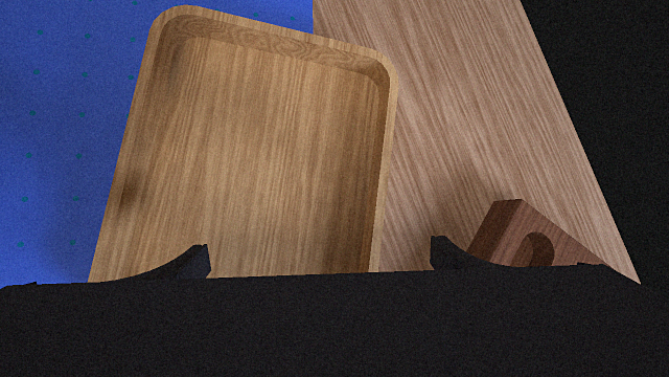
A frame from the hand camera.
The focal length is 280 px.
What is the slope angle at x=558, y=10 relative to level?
About 90°.
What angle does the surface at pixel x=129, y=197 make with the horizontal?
About 90°.
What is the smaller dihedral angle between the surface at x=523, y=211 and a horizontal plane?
About 2°.
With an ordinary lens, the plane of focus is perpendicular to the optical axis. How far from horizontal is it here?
About 12°.
